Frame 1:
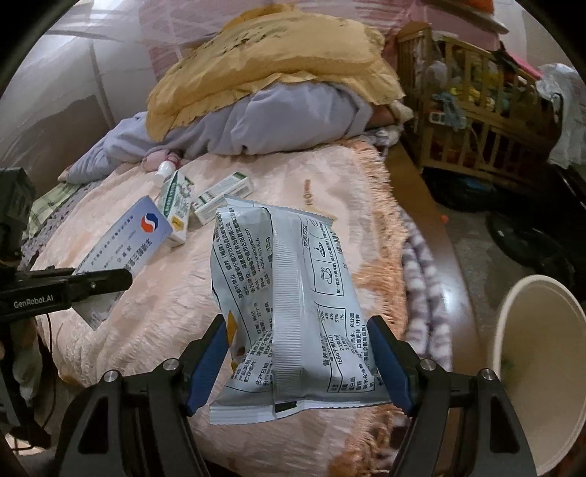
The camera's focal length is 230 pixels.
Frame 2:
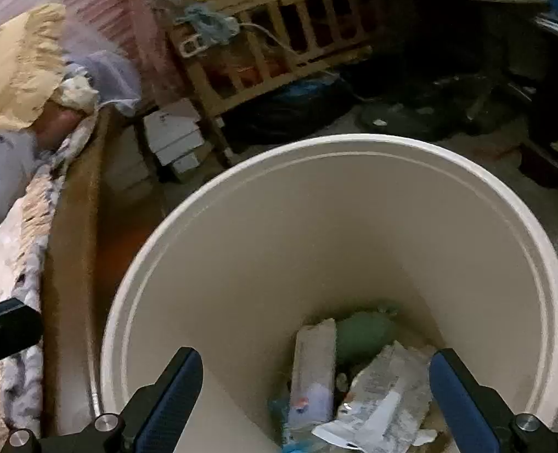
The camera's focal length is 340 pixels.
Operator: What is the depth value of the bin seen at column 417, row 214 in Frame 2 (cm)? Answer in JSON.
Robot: {"answer_cm": 24.1}
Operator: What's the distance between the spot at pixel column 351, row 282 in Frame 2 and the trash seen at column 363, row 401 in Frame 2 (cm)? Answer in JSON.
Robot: {"answer_cm": 12.0}
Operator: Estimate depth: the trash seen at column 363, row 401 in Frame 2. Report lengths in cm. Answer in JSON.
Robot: {"answer_cm": 27.1}
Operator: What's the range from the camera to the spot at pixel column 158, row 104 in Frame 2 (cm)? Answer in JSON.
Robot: {"answer_cm": 138.0}
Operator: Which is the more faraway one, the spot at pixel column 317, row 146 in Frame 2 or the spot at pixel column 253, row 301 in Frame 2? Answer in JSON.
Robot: {"answer": "spot at pixel column 253, row 301 in Frame 2"}
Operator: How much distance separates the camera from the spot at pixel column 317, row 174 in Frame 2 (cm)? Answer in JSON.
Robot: {"answer_cm": 25.7}
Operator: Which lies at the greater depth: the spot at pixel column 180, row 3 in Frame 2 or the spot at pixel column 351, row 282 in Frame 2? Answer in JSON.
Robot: {"answer": "spot at pixel column 180, row 3 in Frame 2"}
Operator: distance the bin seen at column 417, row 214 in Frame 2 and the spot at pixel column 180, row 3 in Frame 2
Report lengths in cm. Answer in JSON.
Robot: {"answer_cm": 87.5}
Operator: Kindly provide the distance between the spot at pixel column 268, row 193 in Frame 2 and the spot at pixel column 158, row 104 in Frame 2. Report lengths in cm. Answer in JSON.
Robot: {"answer_cm": 134.2}
